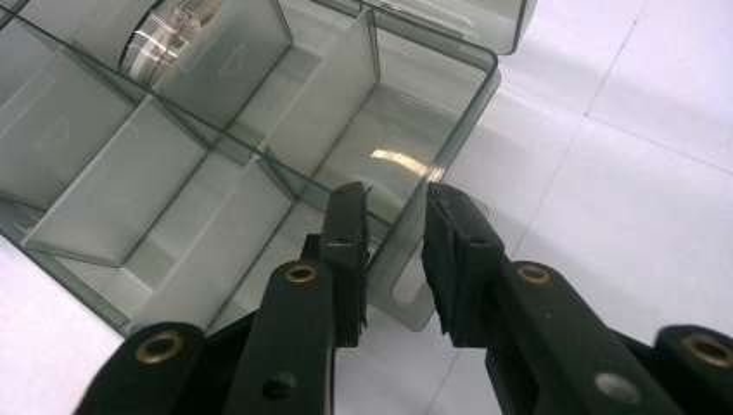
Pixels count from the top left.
Prompt: Identify whichever of point [267, 166] and point [322, 289] lies farther from the camera. Reply in plain English.
Response: In this photo, of point [267, 166] and point [322, 289], the more distant one is point [267, 166].

Prompt: Tell me the distance from the camera to point [484, 220]. Measure in centimetres. Reply in plain English.
Response: The picture puts point [484, 220] at a depth of 7.9 centimeters.

Prompt: If you stretched a string from point [643, 325] straight to point [396, 123], how long would it be, in centimetres? Reply in plain English.
Response: Going straight from point [643, 325] to point [396, 123] covers 11.5 centimeters.

Prompt: From point [322, 289], how far is point [484, 220], in centimetres? Reply in plain English.
Response: A string stretched from point [322, 289] to point [484, 220] would measure 3.7 centimeters.

